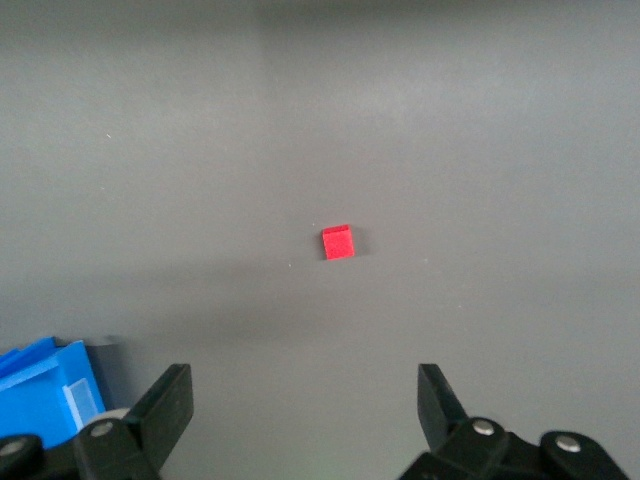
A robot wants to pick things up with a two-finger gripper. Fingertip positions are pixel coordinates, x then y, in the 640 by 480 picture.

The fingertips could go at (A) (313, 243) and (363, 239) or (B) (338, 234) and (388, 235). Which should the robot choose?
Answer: A

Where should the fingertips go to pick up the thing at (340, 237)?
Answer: [[317, 243], [358, 236]]

